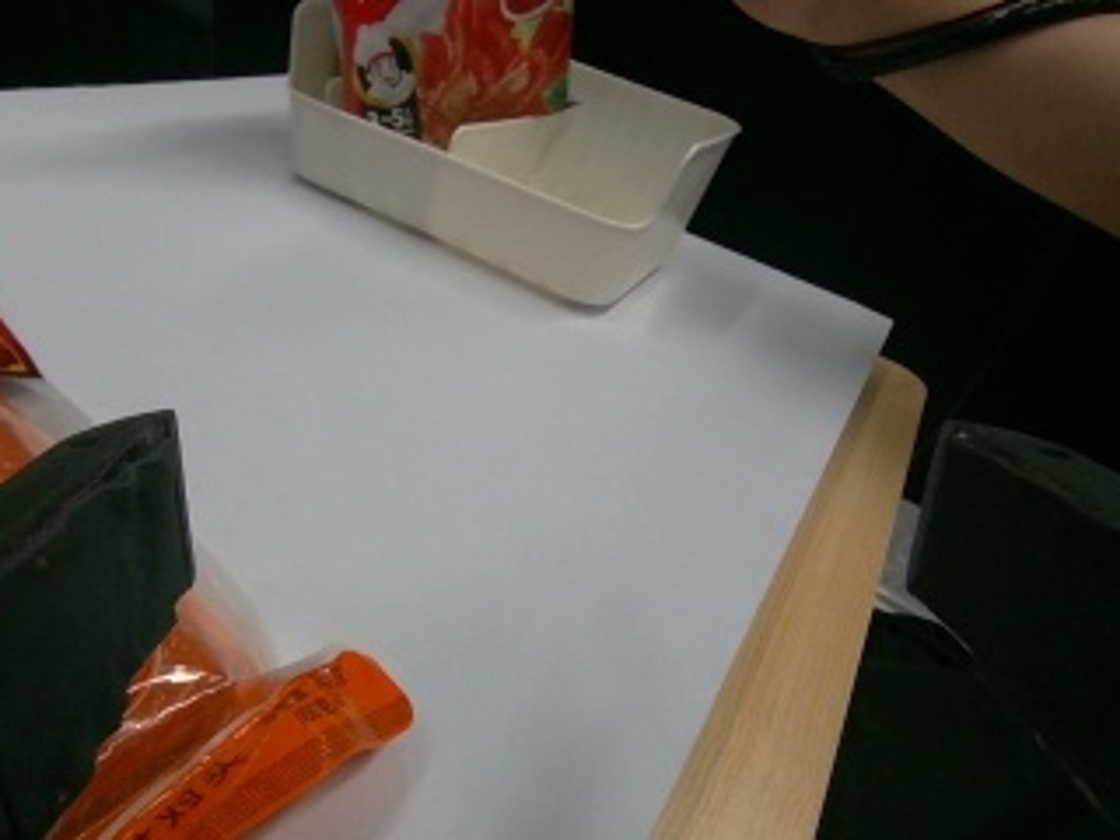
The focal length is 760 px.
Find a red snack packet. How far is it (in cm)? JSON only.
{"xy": [449, 61], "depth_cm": 39.9}
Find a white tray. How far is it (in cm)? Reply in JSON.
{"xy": [554, 211], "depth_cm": 36.9}
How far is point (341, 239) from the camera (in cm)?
39.9
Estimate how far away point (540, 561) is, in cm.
24.2
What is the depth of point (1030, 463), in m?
0.076
